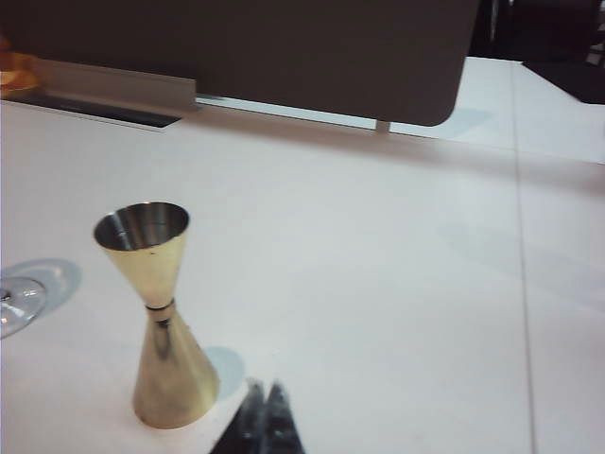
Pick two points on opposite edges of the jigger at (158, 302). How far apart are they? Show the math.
Physical size ~ 13.1 cm
Endpoints: (136, 204), (187, 423)
Apparent size = sqrt((187 - 136)**2 + (423 - 204)**2) = 225 px
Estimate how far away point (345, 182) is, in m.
0.530
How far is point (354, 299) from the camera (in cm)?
34.9
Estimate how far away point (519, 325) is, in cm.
32.9
